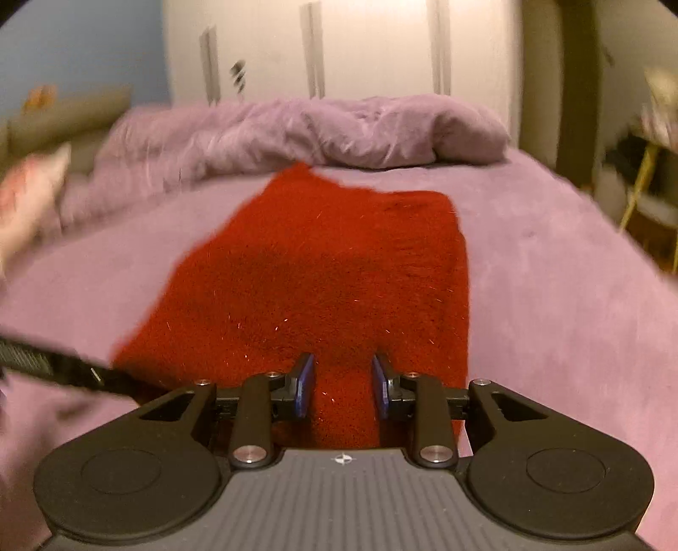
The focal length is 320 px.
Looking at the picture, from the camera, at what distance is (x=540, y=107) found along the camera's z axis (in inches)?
99.24

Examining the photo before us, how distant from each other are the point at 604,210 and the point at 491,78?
1.099 m

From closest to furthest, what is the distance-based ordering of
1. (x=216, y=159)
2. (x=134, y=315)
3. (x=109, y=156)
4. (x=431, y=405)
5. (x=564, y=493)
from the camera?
(x=564, y=493)
(x=431, y=405)
(x=134, y=315)
(x=216, y=159)
(x=109, y=156)

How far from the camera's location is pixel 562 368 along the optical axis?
0.187 metres

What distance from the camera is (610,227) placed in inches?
15.31

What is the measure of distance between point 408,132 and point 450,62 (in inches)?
52.76

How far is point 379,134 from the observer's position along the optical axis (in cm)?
69.9

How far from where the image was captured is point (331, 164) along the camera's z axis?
0.763m

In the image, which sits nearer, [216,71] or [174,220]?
[174,220]

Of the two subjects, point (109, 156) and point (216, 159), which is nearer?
point (216, 159)

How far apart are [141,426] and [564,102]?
12.525 feet

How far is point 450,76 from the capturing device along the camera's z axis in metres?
1.503

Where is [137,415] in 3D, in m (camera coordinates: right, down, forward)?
(-0.053, 0.033, 0.064)

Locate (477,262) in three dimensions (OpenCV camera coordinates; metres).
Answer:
(0.145, -0.027, 0.320)

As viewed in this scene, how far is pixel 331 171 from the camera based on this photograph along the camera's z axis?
72.6 centimetres

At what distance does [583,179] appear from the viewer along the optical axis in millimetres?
2198

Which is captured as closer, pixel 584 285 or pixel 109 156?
pixel 584 285

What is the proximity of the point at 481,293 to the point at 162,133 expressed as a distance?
3.880 feet

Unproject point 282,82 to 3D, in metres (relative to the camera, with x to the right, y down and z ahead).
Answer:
(-0.402, -1.352, 1.746)

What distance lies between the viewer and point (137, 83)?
150.1 cm

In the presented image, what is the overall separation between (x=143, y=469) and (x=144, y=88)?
252.1cm

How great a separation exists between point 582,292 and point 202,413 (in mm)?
336

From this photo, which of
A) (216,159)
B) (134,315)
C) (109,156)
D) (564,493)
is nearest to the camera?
(564,493)
